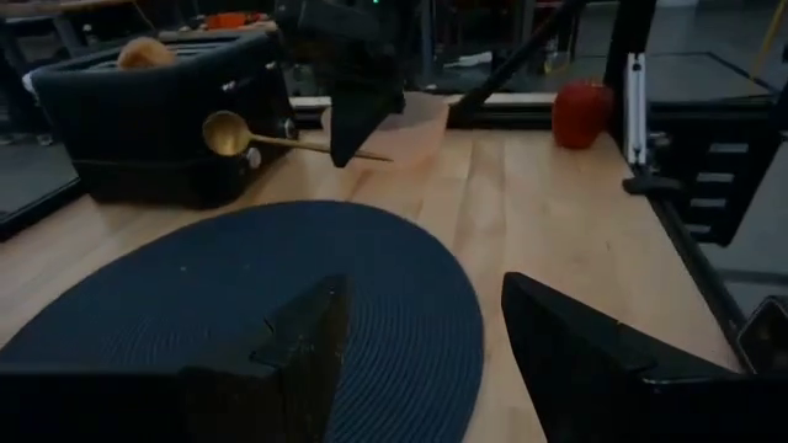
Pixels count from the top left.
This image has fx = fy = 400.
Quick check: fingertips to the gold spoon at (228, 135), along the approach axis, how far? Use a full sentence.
The remaining forward travel before the fingers are even with the gold spoon at (228, 135) is 38.0 centimetres.
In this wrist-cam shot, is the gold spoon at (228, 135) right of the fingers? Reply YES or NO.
NO
